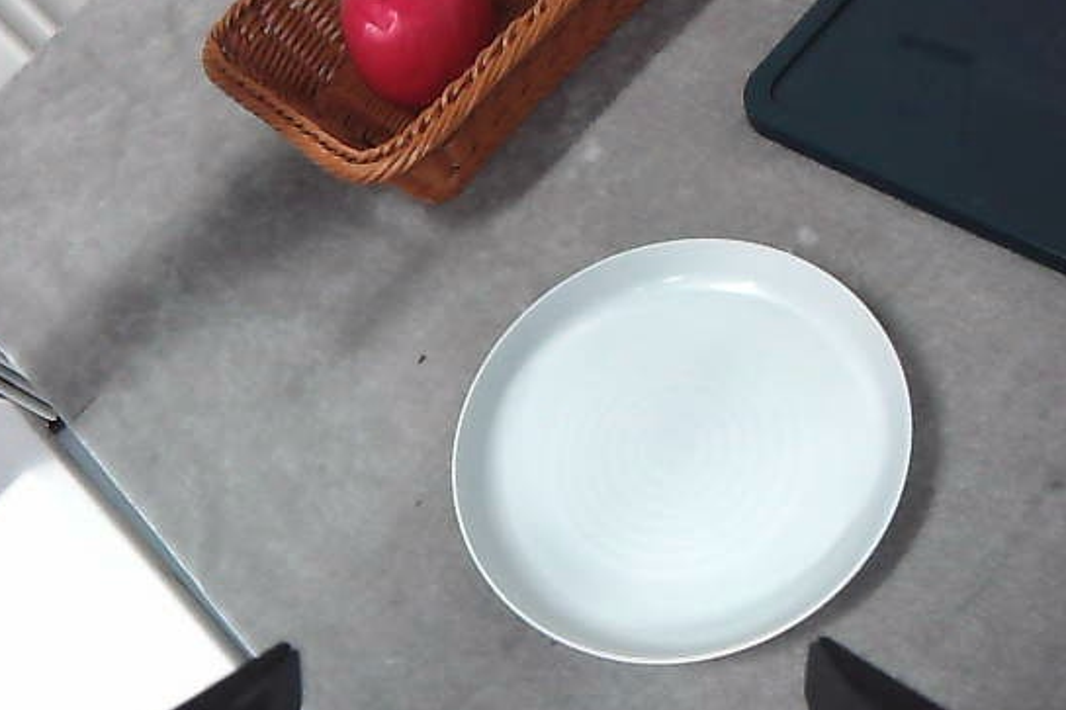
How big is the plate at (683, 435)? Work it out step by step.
Actual span ≈ 18.3 cm
Opposite edges: (454, 450), (908, 450)
Apparent span = 908 - 454 = 454 px
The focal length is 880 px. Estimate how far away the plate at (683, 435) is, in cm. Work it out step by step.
Depth = focal length × actual span / apparent span = 880 × 18.3 / 454 = 35.5 cm
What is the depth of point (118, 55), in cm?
64.6
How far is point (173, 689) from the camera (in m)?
0.406
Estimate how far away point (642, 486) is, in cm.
36.4
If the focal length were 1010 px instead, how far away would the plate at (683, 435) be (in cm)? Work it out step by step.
Depth = focal length × actual span / apparent span = 1010 × 18.3 / 454 = 40.7 cm
